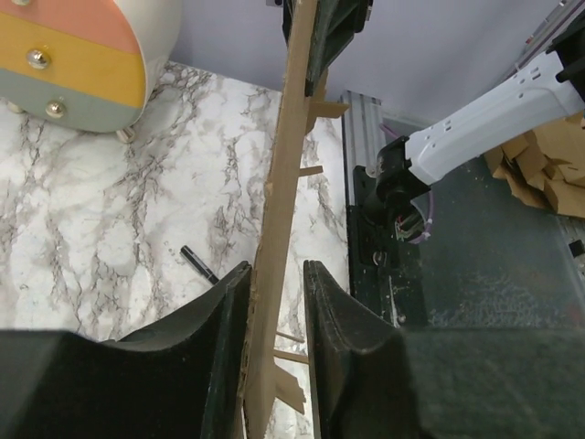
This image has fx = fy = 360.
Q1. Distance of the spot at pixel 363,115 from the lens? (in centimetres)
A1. roughly 75.8 cm

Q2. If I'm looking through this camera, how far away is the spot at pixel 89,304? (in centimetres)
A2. roughly 42.4 cm

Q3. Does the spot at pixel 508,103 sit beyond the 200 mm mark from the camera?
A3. yep

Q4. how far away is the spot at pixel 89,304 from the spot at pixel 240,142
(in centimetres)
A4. roughly 34.4 cm

